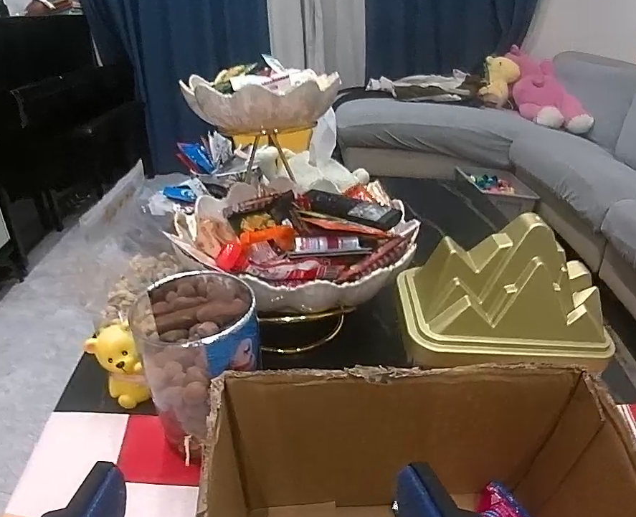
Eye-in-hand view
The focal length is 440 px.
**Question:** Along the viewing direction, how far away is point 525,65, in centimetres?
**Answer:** 219.4 cm

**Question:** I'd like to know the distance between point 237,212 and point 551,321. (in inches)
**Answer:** 15.4 in

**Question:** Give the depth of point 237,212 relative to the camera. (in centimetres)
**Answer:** 56.2 cm

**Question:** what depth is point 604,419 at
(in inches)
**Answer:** 8.5 in

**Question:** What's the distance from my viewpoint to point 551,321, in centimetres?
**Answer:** 33.7 cm

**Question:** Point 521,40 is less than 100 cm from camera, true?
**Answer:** No

